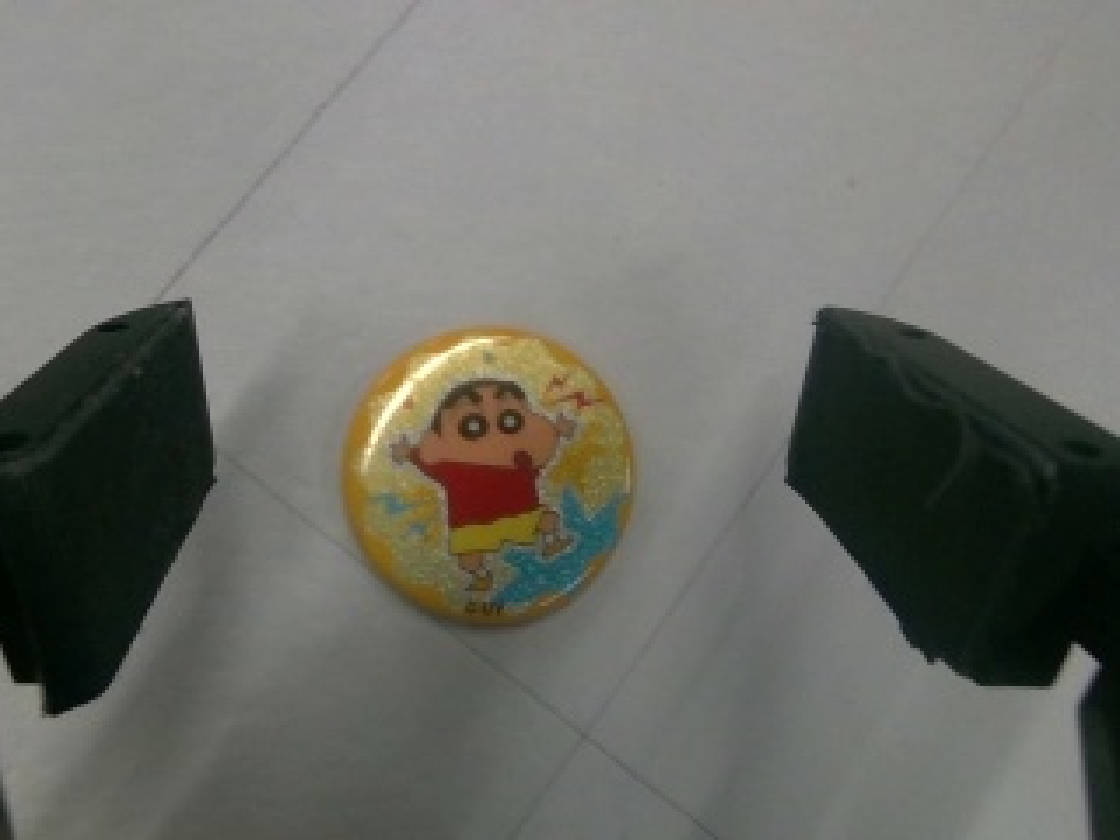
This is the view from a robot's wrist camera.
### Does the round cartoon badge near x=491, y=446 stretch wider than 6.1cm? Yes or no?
No

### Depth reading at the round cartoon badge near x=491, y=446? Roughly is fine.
About 11cm

